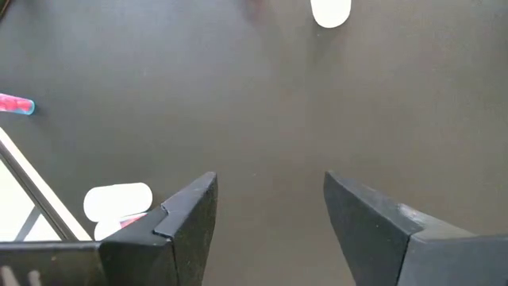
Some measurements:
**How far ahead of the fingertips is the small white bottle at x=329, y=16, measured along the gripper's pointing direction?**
approx. 158 mm

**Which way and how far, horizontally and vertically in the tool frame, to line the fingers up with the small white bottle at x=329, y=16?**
right by 56 mm and up by 81 mm

